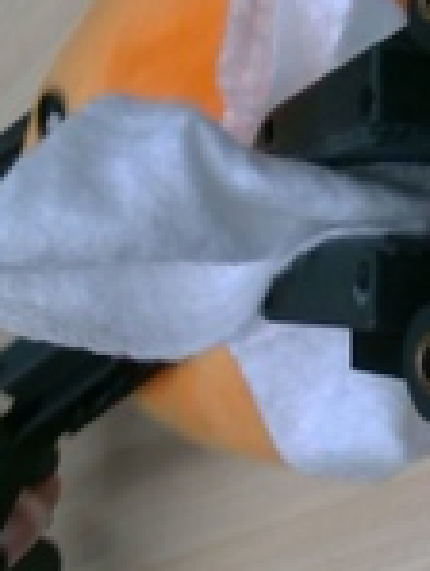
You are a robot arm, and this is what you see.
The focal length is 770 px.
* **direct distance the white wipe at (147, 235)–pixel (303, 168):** 19 millimetres
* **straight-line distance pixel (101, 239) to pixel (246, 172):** 17 millimetres
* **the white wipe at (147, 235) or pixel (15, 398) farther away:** pixel (15, 398)
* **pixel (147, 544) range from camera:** 267 millimetres
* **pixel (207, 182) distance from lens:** 82 millimetres
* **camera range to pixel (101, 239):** 79 millimetres
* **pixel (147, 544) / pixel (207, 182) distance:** 212 millimetres
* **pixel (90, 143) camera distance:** 84 millimetres
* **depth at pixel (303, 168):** 85 millimetres
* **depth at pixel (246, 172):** 83 millimetres
